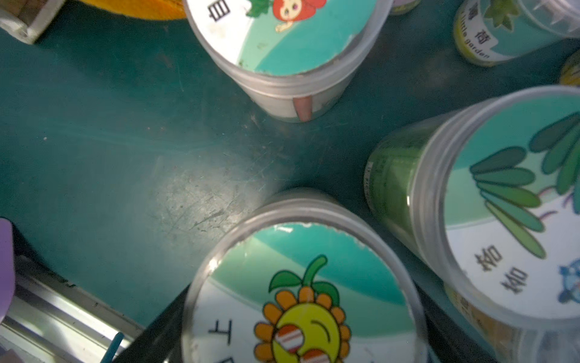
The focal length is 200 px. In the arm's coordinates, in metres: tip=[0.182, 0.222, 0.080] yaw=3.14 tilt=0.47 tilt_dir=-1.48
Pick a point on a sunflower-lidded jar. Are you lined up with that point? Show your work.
Sunflower-lidded jar: pixel (301, 282)
Where the gripper would land: (299, 292)
Gap right in the image ≈ 0.000 m
Gap up in the image ≈ 0.020 m
Image right, in the arm's axes = (cos(yaw), sin(yaw)) = (cos(3.14), sin(3.14)) = (-1.000, 0.002)
Image up, in the arm's axes = (-sin(yaw), cos(yaw)) = (-0.002, -1.000)
Move = gap right × image right + gap up × image up = 0.000 × (-1.000, 0.002) + 0.020 × (-0.002, -1.000) = (0.000, -0.020) m
New position = tip + move = (0.182, 0.222) + (0.000, -0.020) = (0.182, 0.202) m
Distance to move = √(0.000² + (-0.020)²) = 0.02000 m
Lined up (within 0.02 m)? 0.02000 ≥ 0.02, so no
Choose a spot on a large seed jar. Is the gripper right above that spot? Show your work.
Large seed jar: pixel (288, 38)
Where the gripper would land: (299, 292)
Gap right in the image ≈ -0.004 m
Gap up in the image ≈ 0.098 m
Image right, in the arm's axes = (cos(yaw), sin(yaw)) = (cos(3.14), sin(3.14)) = (-1.000, 0.002)
Image up, in the arm's axes = (-sin(yaw), cos(yaw)) = (-0.002, -1.000)
Move = gap right × image right + gap up × image up = -0.004 × (-1.000, 0.002) + 0.098 × (-0.002, -1.000) = (0.004, -0.098) m
New position = tip + move = (0.182, 0.222) + (0.004, -0.098) = (0.186, 0.124) m
Distance to move = √(0.004² + (-0.098)²) = 0.098 m
Lined up (within 0.02 m)? 0.098 ≥ 0.02, so no
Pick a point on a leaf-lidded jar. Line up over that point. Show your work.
Leaf-lidded jar: pixel (517, 204)
Where the gripper would land: (299, 292)
Gap right in the image ≈ 0.076 m
Gap up in the image ≈ 0.041 m
Image right, in the arm's axes = (cos(yaw), sin(yaw)) = (cos(3.14), sin(3.14)) = (-1.000, 0.002)
Image up, in the arm's axes = (-sin(yaw), cos(yaw)) = (-0.002, -1.000)
Move = gap right × image right + gap up × image up = 0.076 × (-1.000, 0.002) + 0.041 × (-0.002, -1.000) = (-0.076, -0.041) m
New position = tip + move = (0.182, 0.222) + (-0.076, -0.041) = (0.106, 0.181) m
Distance to move = √((-0.076)² + (-0.041)²) = 0.086 m
Lined up before moving (within 0.02 m)? 0.086 ≥ 0.02, so no
